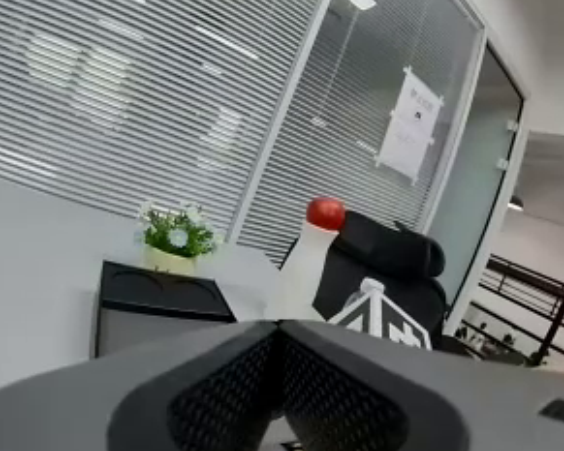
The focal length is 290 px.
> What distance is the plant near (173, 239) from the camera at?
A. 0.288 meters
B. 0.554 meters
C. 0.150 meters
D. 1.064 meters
B
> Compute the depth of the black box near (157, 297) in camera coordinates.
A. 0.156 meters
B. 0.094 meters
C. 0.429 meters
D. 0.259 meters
C
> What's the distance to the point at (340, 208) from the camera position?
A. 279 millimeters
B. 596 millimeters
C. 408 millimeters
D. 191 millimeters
B
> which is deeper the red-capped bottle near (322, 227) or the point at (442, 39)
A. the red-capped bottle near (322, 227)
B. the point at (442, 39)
B
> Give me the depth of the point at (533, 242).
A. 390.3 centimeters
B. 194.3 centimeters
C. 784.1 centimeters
A
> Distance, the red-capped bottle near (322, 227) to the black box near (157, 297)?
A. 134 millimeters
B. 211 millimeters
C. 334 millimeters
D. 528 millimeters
C
